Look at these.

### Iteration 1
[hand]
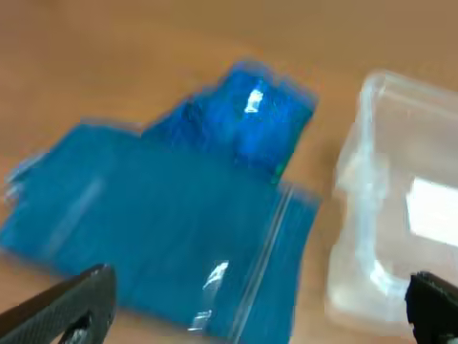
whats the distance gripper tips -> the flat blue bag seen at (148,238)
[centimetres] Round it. 24

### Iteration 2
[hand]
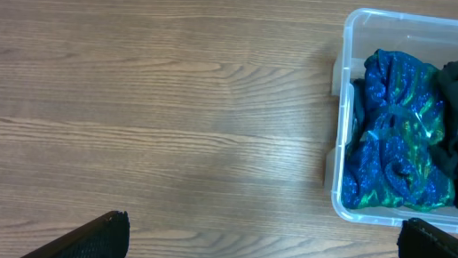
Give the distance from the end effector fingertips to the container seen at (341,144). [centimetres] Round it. 28
